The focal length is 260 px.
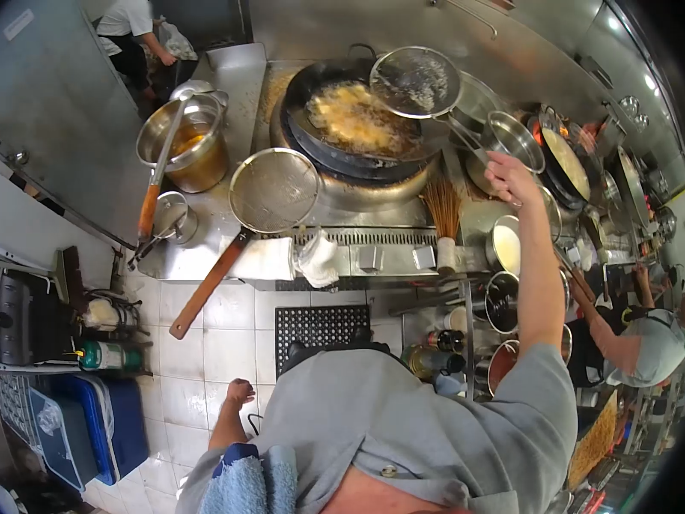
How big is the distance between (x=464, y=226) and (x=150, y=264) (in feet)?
3.002

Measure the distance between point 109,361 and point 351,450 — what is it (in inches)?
49.16

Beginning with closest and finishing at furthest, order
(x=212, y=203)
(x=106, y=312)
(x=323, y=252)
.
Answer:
(x=323, y=252) → (x=212, y=203) → (x=106, y=312)

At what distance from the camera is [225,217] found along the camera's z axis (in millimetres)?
627

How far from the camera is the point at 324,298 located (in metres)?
1.334

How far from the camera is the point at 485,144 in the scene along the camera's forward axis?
64.6cm

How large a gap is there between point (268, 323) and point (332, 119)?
1010mm

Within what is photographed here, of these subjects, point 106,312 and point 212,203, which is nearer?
point 212,203

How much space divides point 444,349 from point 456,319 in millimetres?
210

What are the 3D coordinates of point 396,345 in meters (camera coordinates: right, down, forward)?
(0.275, 0.438, 1.239)

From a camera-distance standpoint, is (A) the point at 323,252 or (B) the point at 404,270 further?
(B) the point at 404,270

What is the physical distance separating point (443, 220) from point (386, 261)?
0.653 ft

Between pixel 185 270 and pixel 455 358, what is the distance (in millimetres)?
995

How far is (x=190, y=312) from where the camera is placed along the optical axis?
0.481 metres

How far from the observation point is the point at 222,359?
1184 millimetres

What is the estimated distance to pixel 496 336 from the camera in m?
0.657

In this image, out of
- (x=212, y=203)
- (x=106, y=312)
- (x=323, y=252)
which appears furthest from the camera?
(x=106, y=312)

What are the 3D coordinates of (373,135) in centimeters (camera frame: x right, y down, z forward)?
(8.4, -30.8, 61.7)

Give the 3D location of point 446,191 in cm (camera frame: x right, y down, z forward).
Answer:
(30.5, -18.8, 70.4)

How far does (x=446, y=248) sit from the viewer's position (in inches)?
24.25

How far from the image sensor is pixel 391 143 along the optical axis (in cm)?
61.5

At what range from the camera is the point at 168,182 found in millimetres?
600
